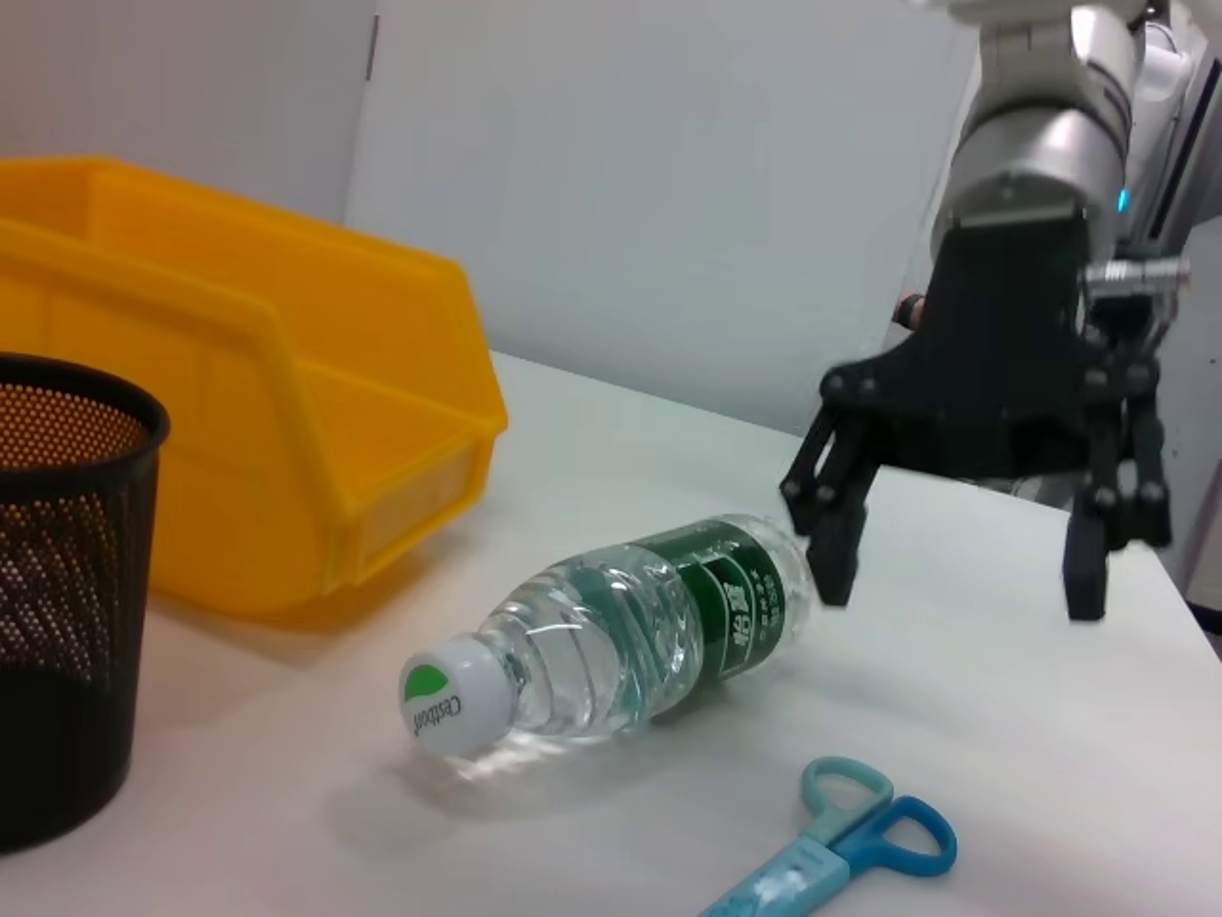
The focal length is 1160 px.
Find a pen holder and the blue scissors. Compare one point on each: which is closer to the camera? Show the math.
Pen holder: at (56, 612), depth ≈ 27.7 cm
Blue scissors: at (831, 860), depth ≈ 34.4 cm
Depths: 27.7 < 34.4
Answer: pen holder
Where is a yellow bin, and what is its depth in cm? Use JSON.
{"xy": [230, 440], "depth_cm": 38.1}
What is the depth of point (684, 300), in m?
0.821
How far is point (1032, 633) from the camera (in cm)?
56.7
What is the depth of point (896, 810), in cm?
38.6
